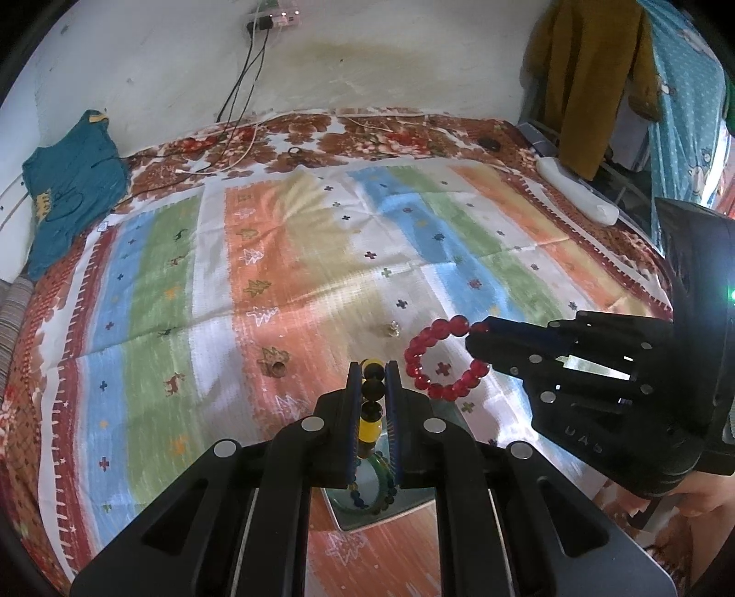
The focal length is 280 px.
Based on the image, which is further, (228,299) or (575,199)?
(575,199)

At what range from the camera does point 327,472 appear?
62mm

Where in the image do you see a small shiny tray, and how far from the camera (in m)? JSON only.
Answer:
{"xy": [342, 519], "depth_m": 0.177}

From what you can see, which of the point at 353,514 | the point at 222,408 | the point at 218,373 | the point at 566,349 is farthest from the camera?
the point at 218,373

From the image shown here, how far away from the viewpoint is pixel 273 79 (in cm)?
67.9

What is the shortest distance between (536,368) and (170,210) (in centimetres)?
70.5

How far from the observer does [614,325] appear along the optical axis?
0.124 meters

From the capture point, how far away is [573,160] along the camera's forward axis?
78.8 centimetres

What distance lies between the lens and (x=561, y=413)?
0.087m

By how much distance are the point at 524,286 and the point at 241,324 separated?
47.4 centimetres

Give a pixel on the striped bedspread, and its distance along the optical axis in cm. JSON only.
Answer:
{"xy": [322, 230], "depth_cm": 49.4}

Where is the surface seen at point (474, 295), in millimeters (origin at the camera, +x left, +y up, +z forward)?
(-164, 11, 434)

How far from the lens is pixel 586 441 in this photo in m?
0.072

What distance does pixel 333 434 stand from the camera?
0.247ft

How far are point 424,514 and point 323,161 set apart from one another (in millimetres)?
790

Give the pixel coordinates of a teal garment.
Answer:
[69, 184]

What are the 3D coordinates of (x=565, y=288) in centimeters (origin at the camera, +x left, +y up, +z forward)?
(-39.7, 3.0, 48.4)

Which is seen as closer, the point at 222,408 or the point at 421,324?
the point at 222,408

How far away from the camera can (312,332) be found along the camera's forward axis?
36.1cm

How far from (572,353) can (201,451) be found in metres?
0.340

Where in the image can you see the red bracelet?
(416, 368)
